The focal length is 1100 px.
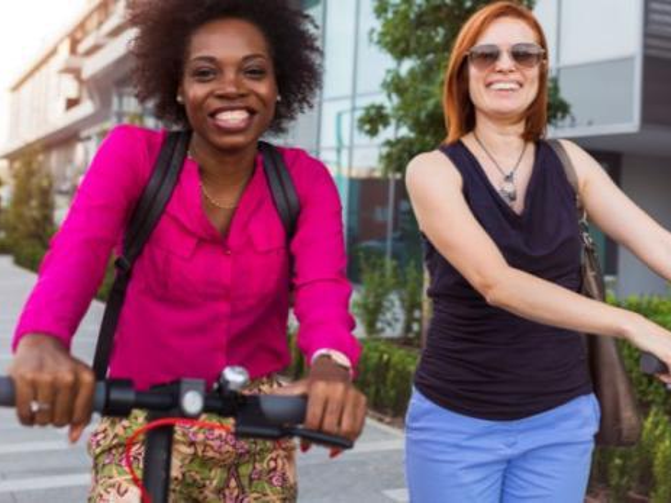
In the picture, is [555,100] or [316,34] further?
[555,100]

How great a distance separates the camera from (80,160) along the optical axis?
2306 inches

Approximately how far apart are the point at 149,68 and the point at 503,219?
79 cm

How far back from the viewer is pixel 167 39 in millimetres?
2128

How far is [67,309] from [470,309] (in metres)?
0.93

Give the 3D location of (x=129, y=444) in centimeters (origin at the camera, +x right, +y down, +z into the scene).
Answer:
(-34, 32, 182)

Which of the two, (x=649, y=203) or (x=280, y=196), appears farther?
(x=649, y=203)

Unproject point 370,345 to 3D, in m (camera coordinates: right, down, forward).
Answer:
(0.27, 0.73, 8.48)

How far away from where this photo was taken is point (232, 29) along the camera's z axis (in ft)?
6.71

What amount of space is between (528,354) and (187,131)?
85 centimetres

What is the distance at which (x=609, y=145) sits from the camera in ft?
52.4

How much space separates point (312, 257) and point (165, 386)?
479mm

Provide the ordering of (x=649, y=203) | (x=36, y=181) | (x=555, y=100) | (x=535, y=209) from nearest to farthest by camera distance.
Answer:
1. (x=535, y=209)
2. (x=555, y=100)
3. (x=649, y=203)
4. (x=36, y=181)

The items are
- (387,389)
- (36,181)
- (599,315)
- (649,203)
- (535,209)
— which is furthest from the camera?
(36,181)

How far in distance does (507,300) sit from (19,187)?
32029 mm

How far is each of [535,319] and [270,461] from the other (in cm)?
58

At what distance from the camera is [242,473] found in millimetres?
2136

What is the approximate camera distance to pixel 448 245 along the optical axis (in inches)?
88.2

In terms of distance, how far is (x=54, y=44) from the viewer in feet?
234

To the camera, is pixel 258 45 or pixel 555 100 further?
pixel 555 100

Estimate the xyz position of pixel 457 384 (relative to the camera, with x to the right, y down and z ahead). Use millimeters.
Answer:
(264, 289, 2370)

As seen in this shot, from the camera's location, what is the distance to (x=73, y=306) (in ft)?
5.89

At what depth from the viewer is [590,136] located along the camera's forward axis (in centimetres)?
1491
